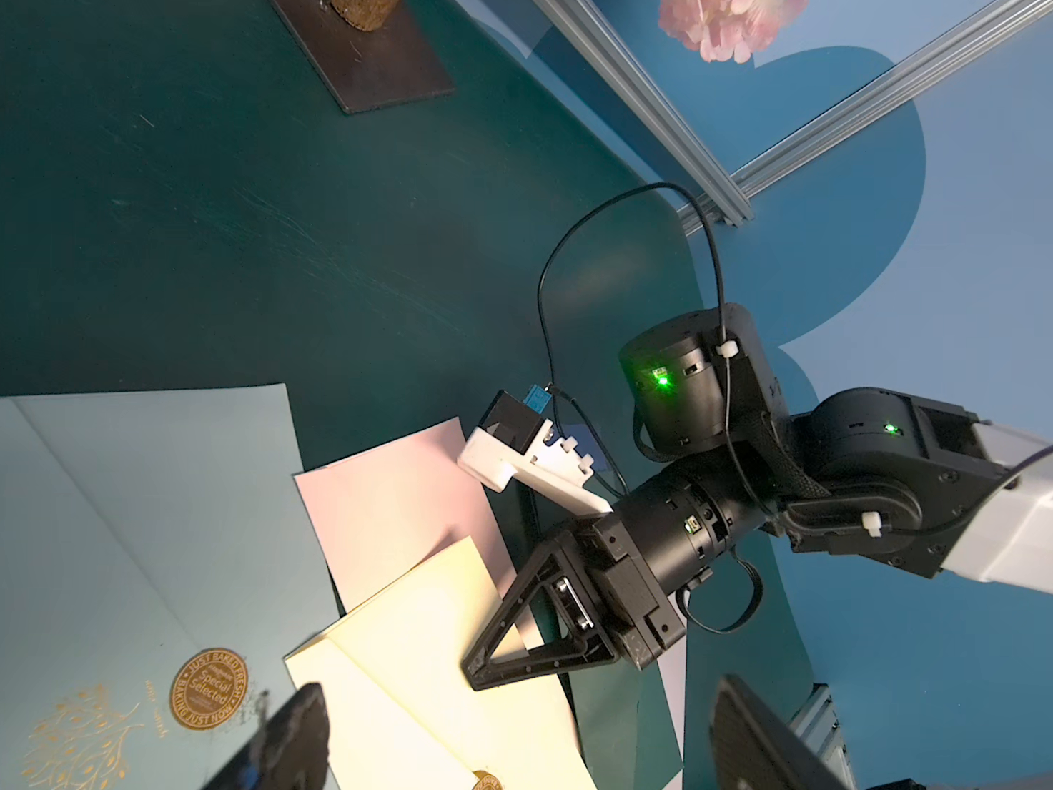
Would sliding the gold seal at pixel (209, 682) rightward in the image start closing the horizontal gap to the cream envelope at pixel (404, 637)?
A. yes
B. no
Answer: A
To nest the gold seal onto the cream envelope, which horizontal direction must the gold seal move as the camera sees it: right or left?
A. left
B. right
Answer: B
